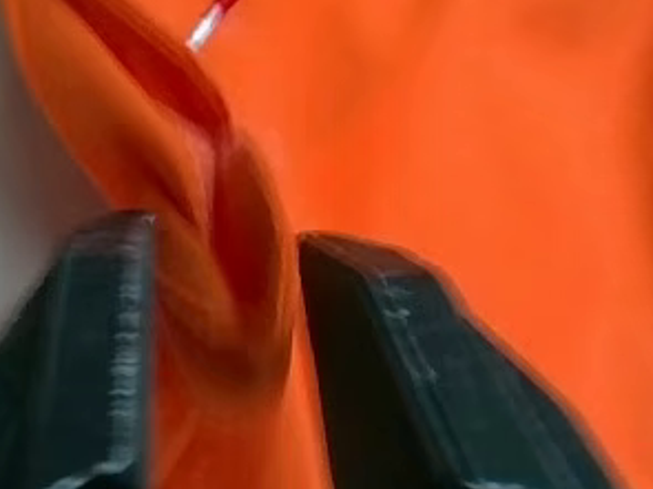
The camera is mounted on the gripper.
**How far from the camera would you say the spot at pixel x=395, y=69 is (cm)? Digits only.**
15.1

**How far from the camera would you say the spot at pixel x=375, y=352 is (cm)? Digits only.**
7.3

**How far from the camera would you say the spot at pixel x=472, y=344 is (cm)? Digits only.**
7.5

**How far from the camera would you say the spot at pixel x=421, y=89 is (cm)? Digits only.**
15.4

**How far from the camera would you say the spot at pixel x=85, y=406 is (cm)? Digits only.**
6.1

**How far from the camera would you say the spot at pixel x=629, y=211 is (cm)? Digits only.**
16.8

